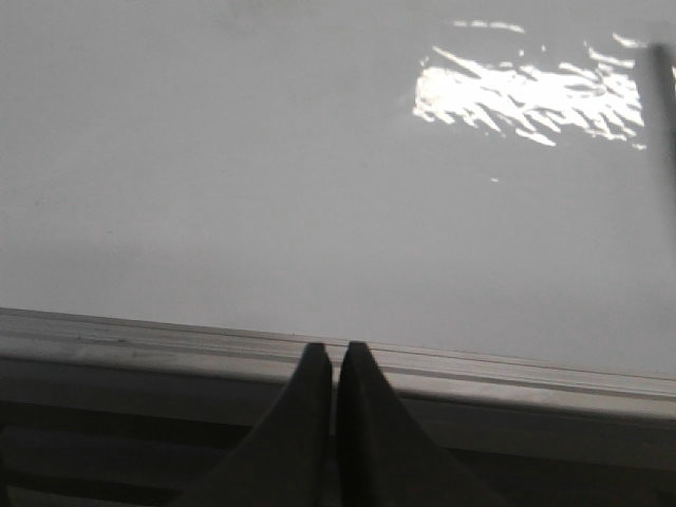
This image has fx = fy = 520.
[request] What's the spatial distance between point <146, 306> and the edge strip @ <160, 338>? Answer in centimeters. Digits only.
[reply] 1.4
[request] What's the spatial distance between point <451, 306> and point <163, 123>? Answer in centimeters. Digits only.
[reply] 14.4
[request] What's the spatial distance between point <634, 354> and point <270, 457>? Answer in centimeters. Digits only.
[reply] 18.9
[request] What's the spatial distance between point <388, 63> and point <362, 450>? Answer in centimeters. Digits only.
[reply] 18.7
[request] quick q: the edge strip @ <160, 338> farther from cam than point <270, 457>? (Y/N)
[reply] Y.
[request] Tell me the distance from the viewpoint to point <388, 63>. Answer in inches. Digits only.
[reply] 9.0
